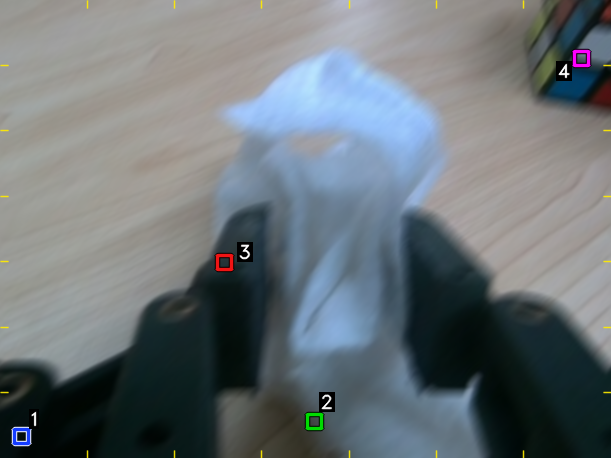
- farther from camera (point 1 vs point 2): point 2
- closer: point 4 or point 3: point 3
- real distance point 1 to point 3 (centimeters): 4.0
